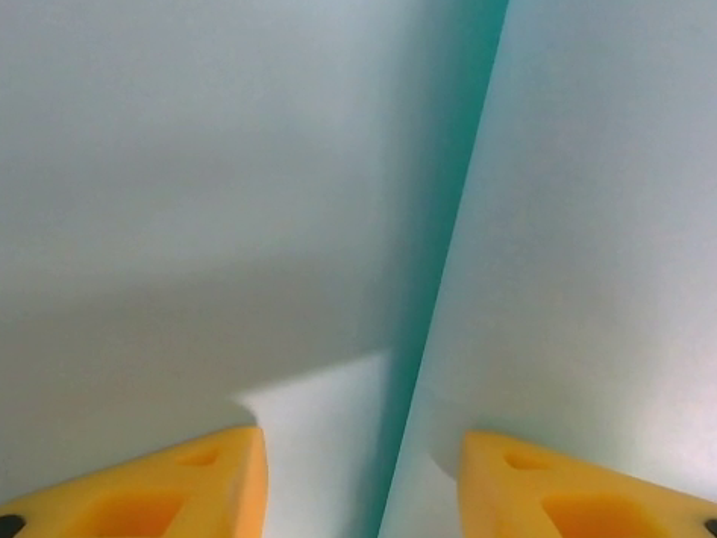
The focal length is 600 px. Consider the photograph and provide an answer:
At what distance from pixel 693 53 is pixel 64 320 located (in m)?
0.075

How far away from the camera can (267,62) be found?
0.229ft

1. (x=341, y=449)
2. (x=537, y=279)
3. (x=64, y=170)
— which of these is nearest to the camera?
(x=64, y=170)

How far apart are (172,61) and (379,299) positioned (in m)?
0.051

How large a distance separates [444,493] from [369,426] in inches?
0.74

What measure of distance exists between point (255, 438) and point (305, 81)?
2.01 inches

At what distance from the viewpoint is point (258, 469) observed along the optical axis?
3.52 inches

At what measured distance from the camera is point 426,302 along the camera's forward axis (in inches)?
4.27

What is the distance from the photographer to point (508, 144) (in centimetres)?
7.5

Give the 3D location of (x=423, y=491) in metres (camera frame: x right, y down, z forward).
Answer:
(0.011, 0.037, 0.102)

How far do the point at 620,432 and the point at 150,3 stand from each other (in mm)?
80

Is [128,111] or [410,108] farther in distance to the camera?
[410,108]

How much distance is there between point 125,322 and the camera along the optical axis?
0.233 ft

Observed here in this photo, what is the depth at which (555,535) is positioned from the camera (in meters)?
0.063

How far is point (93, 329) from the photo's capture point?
2.71 inches

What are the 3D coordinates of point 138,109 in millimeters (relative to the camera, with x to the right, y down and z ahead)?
(-23, -17, 63)

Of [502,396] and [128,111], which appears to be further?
[502,396]

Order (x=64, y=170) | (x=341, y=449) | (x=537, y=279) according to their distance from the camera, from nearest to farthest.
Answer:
(x=64, y=170), (x=537, y=279), (x=341, y=449)

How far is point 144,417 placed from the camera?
0.078 m

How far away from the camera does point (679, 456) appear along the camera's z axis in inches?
3.25

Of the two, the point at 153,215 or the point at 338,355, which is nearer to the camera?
the point at 153,215

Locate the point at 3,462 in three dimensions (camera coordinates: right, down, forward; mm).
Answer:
(-40, 22, 68)

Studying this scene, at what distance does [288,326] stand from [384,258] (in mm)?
19
